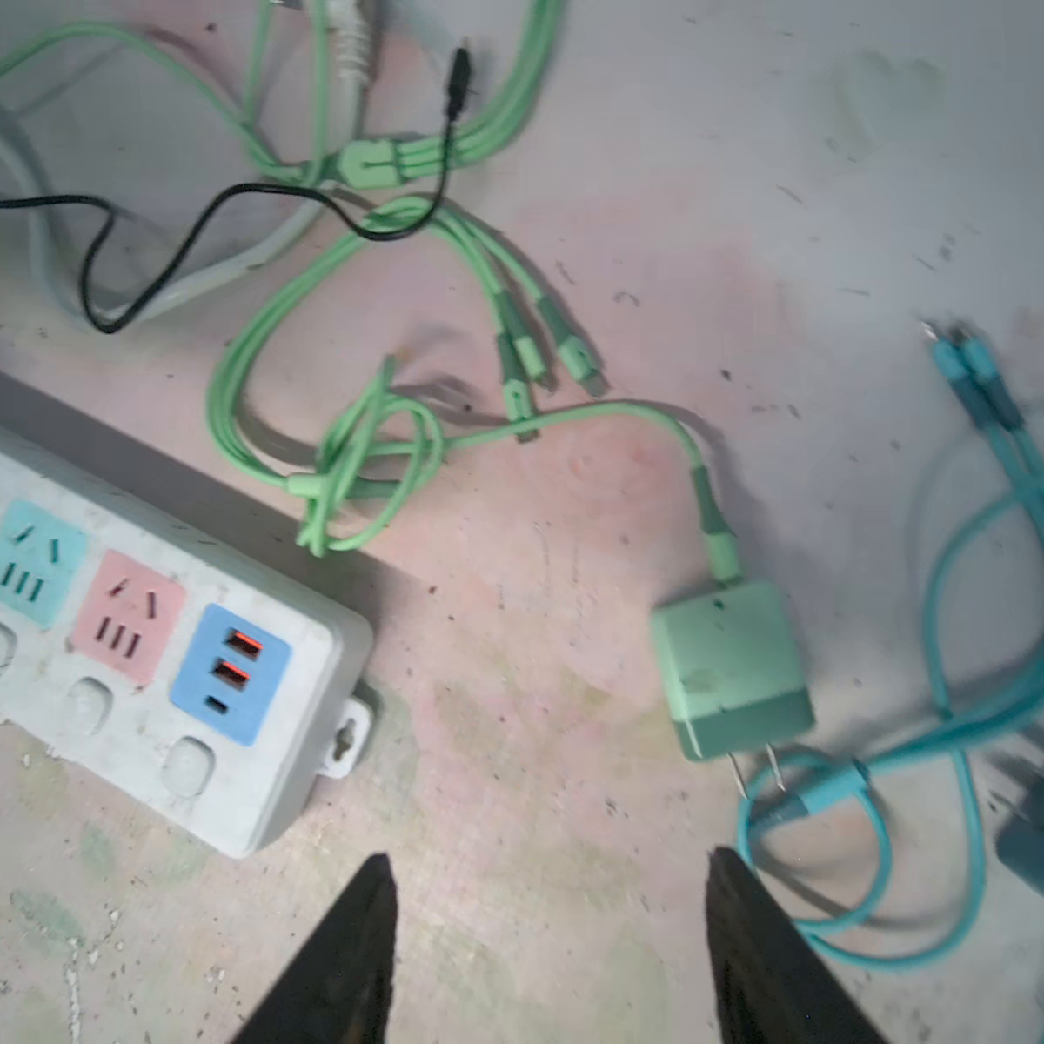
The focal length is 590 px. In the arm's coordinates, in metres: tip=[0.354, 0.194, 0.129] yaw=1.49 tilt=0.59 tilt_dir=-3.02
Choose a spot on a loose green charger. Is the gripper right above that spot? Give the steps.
Loose green charger: pixel (730, 668)
Going straight down, the gripper lands at: (581, 735)
Gap right in the image ≈ 0.047 m
Gap up in the image ≈ 0.025 m
Image right, in the arm's axes = (cos(yaw), sin(yaw)) = (cos(1.49), sin(1.49)) = (0.081, 0.997)
Image up, in the arm's axes = (-sin(yaw), cos(yaw)) = (-0.997, 0.081)
Move = gap right · image right + gap up · image up = 0.047 · (0.081, 0.997) + 0.025 · (-0.997, 0.081) = (-0.021, 0.049) m
Goal = tip + move = (0.354, 0.194) + (-0.021, 0.049) = (0.333, 0.243) m
Distance to move = √((-0.021)² + 0.049²) = 0.053 m
Lined up (within 0.02 m)? 0.053 ≥ 0.02, so no
